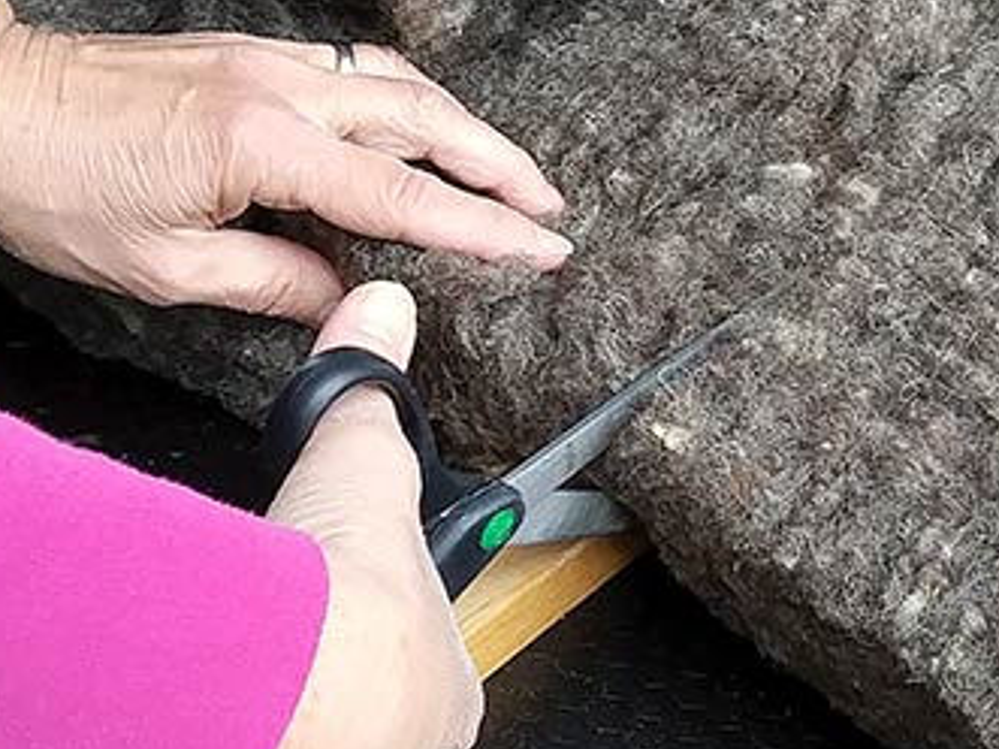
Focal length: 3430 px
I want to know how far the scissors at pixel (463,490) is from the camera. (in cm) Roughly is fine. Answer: about 88 centimetres
